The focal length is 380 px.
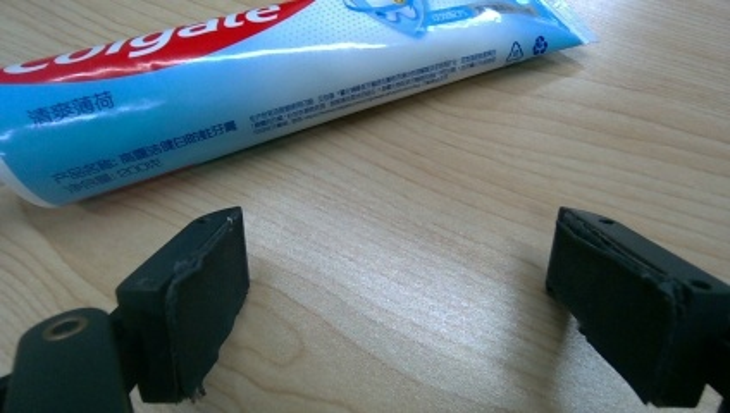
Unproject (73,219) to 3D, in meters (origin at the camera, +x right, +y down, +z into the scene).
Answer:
(-0.089, 0.004, 0.113)

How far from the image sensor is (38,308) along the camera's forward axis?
0.329 feet

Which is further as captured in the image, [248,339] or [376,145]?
[376,145]

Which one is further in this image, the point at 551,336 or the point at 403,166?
the point at 403,166

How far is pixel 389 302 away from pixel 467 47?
0.09m

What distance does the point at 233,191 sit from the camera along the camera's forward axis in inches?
4.62

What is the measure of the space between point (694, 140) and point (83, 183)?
18.8cm

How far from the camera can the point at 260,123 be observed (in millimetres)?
108

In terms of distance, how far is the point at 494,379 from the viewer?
92 millimetres

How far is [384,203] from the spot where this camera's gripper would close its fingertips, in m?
0.008

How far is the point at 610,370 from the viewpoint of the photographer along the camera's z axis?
0.09 metres

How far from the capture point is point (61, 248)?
0.11 metres

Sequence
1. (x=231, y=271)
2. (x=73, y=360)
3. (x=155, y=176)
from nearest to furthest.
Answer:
1. (x=73, y=360)
2. (x=231, y=271)
3. (x=155, y=176)

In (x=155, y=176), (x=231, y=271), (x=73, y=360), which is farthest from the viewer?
(x=155, y=176)

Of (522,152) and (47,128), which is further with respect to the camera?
(522,152)

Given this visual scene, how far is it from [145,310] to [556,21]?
0.16 m

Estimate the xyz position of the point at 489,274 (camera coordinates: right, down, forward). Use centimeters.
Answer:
(3.5, 1.9, 10.4)

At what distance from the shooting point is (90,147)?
9.3cm

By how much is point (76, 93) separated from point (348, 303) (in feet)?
0.28

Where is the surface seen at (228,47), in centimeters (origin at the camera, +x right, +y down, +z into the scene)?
(-3.7, -4.3, 10.1)

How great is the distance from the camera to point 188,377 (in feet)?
0.21

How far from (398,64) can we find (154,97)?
7.0 cm

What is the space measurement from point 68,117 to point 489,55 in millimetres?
124

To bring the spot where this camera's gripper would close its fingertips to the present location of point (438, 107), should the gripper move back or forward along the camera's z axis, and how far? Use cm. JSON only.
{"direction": "forward", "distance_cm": 2.1}

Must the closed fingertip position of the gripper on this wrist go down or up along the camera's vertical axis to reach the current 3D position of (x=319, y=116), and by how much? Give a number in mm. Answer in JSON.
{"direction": "up", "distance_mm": 34}

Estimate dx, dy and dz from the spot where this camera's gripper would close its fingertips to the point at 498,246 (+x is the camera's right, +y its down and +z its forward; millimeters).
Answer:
(30, 5, -4)

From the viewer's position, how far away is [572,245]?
0.257 feet
